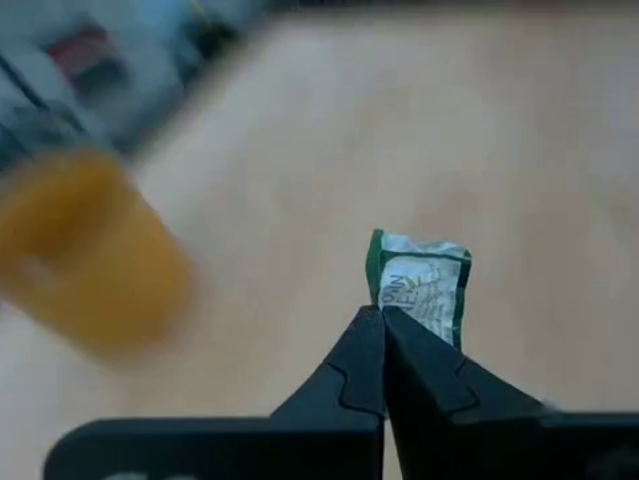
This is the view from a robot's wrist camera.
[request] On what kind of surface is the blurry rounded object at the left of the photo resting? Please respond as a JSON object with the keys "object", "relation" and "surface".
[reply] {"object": "blurry rounded object", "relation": "on", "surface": "light-coloured tabletop-like surface"}
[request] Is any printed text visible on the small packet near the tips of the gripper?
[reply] Yes, printed text is visible on the small packet.
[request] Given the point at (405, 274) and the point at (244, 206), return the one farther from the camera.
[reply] the point at (244, 206)
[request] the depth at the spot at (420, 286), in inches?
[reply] 4.7 in
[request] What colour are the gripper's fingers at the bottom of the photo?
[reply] The gripper's fingers are black.
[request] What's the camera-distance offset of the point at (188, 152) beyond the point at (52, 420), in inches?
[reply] 6.4 in
